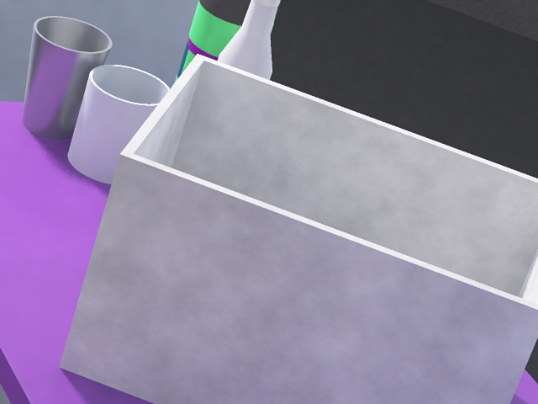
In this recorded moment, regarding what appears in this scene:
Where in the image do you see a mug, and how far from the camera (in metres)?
[112, 117], 1.992 metres

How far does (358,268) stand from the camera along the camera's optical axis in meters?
1.59

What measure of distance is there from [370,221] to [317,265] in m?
0.26

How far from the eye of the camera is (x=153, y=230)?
1621 millimetres

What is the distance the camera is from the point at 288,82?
4459 mm

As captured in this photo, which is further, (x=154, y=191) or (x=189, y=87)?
(x=189, y=87)

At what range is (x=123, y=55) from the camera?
2.57 m

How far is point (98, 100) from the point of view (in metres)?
1.99

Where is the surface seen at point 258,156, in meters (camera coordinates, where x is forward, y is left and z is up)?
(1.850, 0.010, 0.044)

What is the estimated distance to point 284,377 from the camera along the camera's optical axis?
1.65 m

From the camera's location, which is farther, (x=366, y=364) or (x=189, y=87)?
(x=189, y=87)

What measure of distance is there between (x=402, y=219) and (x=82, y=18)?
0.81 meters

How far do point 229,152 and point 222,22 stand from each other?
0.29 metres

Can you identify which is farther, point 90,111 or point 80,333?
point 90,111

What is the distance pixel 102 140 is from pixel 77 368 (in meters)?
0.38

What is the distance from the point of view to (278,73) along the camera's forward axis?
448.5 cm

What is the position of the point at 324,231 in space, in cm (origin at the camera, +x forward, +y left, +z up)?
(158.6, -4.6, -2.5)

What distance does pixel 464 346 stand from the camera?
1600 millimetres
